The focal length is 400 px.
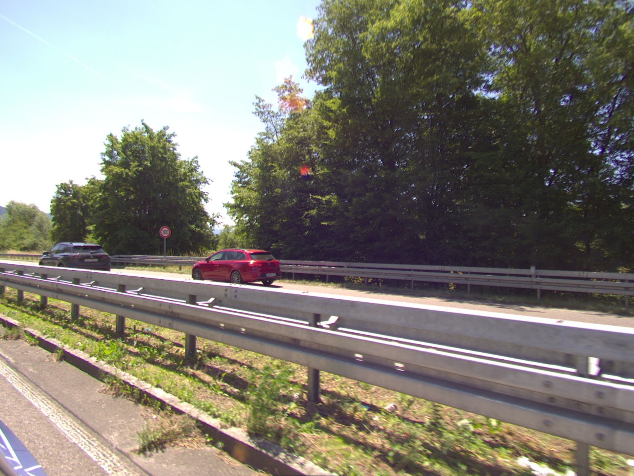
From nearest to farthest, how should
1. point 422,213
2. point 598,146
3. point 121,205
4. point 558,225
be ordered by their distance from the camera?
point 558,225 < point 598,146 < point 422,213 < point 121,205

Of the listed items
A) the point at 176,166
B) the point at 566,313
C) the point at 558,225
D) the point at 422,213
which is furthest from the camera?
the point at 176,166

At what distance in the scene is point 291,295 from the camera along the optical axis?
13687 mm

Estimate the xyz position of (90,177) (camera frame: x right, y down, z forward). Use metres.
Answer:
(-19.60, -5.12, 34.06)

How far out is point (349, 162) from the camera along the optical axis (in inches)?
652

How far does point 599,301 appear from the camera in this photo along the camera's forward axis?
39.1 feet

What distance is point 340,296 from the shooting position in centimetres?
1324

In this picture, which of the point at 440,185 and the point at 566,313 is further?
the point at 440,185

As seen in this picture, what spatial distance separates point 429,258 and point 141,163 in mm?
26919

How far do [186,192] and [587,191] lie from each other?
1285 inches

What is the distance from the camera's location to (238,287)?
48.8ft

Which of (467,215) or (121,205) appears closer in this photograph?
(467,215)

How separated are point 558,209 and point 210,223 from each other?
32.6 meters

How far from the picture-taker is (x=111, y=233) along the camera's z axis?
33350 mm

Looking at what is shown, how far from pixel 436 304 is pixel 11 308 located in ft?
35.8

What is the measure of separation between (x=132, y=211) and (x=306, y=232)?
66.1ft

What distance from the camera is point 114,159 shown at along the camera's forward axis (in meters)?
34.2

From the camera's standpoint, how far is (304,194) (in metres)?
20.3

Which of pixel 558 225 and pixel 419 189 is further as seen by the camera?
pixel 419 189

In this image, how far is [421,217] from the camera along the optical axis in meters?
17.2

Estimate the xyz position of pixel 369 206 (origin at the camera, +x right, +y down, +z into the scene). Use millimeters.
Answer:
(2290, -1337, 17183)

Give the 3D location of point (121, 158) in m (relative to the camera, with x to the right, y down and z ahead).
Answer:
(-15.96, -6.29, 32.10)

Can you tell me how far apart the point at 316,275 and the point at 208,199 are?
29533mm
